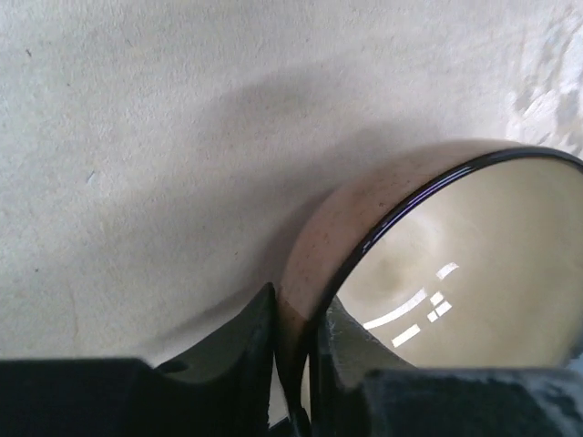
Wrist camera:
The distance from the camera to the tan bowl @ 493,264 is 6 inches.
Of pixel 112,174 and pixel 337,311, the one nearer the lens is pixel 337,311.
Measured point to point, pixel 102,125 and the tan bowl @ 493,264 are 6 inches apart.
